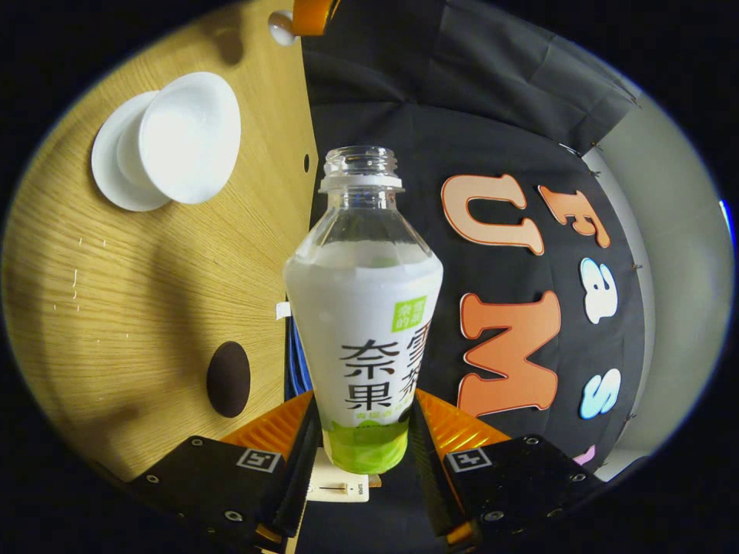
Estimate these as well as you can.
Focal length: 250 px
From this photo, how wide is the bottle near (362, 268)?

Roughly 5.1 centimeters.

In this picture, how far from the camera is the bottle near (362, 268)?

The depth is 7.2 centimeters.

